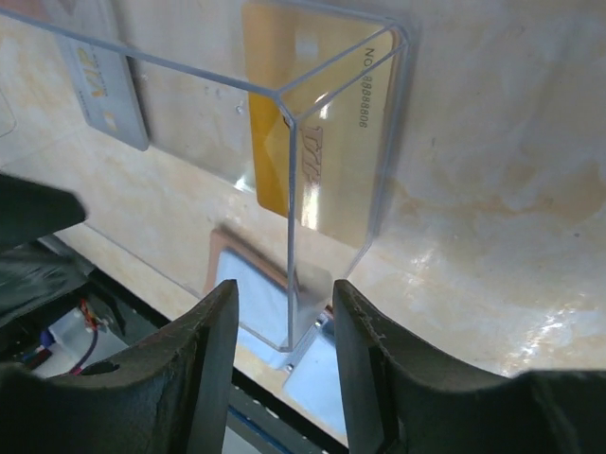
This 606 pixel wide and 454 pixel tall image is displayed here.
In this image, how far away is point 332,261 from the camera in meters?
0.194

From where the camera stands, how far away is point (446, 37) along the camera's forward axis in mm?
114

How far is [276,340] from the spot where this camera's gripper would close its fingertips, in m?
0.128

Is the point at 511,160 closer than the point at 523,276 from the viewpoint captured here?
Yes

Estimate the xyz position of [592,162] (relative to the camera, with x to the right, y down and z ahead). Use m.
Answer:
(0.078, -0.018, 0.111)

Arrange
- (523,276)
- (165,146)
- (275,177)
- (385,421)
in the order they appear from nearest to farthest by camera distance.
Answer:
(385,421)
(523,276)
(275,177)
(165,146)

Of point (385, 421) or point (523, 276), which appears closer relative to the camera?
point (385, 421)

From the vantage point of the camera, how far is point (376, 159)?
0.151 meters

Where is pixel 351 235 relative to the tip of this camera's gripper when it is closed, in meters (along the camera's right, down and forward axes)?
(0.027, -0.018, 0.031)

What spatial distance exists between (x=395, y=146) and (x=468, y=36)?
42mm

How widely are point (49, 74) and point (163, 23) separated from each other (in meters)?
0.132

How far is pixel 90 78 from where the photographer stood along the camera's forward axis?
0.231m

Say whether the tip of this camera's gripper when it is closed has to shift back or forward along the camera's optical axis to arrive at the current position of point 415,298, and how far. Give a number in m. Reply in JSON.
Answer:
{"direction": "forward", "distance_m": 0.033}

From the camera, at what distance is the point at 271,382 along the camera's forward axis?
1.109 ft

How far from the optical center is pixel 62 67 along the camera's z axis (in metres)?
0.242

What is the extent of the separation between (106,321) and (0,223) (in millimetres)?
392

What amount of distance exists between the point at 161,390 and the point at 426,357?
49 millimetres

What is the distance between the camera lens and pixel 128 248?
1.150ft

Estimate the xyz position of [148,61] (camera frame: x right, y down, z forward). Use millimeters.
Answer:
(-70, -75, 183)

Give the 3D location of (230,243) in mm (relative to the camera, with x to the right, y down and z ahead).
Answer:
(-43, 10, 241)

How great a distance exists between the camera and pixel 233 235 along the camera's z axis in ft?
0.784

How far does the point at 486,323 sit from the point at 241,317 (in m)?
0.159

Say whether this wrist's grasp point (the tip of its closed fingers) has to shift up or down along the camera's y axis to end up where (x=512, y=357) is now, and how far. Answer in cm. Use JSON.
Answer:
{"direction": "down", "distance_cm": 3.2}

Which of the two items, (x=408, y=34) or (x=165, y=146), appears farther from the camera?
(x=165, y=146)

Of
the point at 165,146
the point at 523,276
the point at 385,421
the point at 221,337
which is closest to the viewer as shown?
the point at 385,421

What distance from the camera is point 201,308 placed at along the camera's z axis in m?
0.111

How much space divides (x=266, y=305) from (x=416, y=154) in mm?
141
